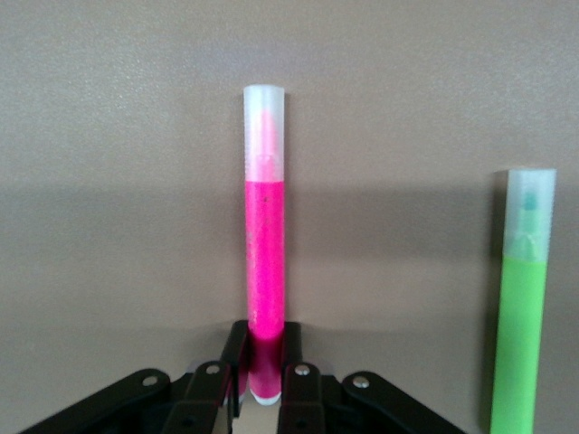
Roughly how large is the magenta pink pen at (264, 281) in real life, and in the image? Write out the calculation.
Physical size ≈ 12.8 cm
Edge pixels: (263, 85), (265, 404)
Size in pixels = √((265 - 263)² + (404 - 85)²) = 319 px
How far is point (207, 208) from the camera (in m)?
0.15
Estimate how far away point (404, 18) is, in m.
0.13
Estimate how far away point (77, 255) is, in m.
0.15
